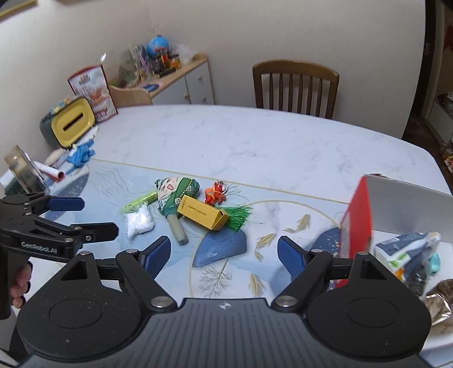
(1) I'm about to grab the yellow tissue box. How wide is it?
A: 2.0 cm B: 3.1 cm C: 4.7 cm D: 1.3 cm
Solution: B
(2) Guess how far the yellow tissue box is from the lens.
A: 31.7 cm B: 48.9 cm
Solution: A
(3) From the image, estimate how long the yellow tissue box really is.
A: 7.9 cm B: 13.7 cm
Solution: A
